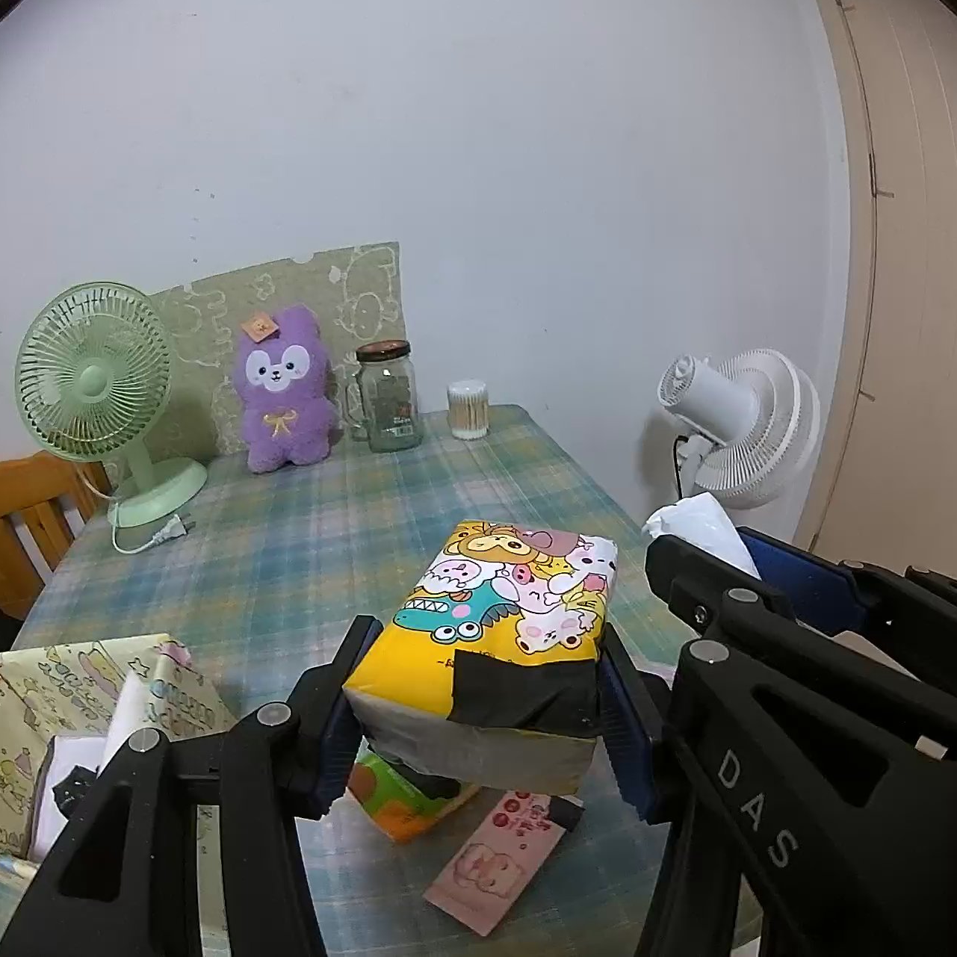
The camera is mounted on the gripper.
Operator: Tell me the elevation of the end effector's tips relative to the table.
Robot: I'd estimate 16.0 cm.
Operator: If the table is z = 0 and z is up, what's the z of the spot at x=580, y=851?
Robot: It's 0.0 cm up.
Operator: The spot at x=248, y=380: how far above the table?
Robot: It's 12.7 cm up.
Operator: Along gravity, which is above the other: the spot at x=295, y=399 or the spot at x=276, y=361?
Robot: The spot at x=276, y=361 is higher.
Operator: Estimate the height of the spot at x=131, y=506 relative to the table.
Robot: It's 1.9 cm up.
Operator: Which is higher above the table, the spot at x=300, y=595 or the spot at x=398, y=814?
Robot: The spot at x=398, y=814 is higher.
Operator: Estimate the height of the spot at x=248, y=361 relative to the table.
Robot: Its height is 15.0 cm.
